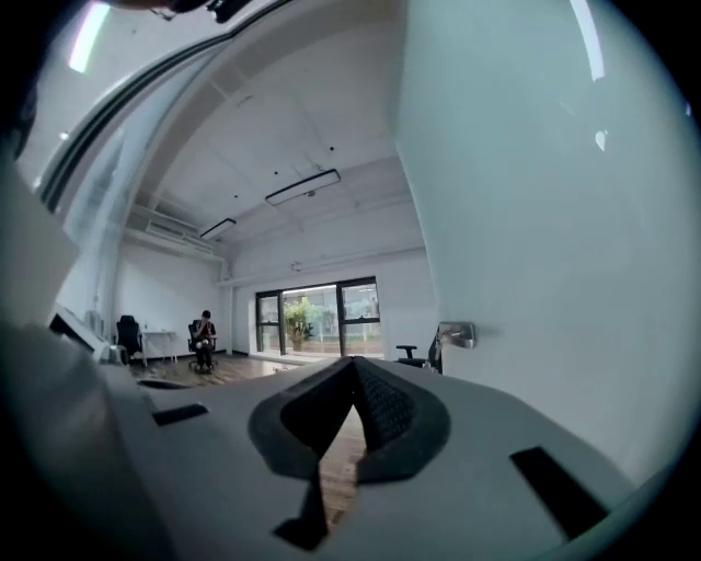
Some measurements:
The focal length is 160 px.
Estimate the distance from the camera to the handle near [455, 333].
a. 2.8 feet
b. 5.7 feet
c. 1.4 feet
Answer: c
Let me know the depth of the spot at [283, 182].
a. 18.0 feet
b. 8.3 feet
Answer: b
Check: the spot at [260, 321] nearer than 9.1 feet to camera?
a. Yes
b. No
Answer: b
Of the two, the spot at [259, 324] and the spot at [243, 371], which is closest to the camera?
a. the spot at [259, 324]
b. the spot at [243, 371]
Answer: b
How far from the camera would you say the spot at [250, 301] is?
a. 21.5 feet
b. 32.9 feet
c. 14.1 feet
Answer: c
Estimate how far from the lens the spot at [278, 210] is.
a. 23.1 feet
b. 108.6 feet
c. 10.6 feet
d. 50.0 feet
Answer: c
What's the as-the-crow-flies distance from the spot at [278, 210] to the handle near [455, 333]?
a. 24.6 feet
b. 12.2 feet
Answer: b
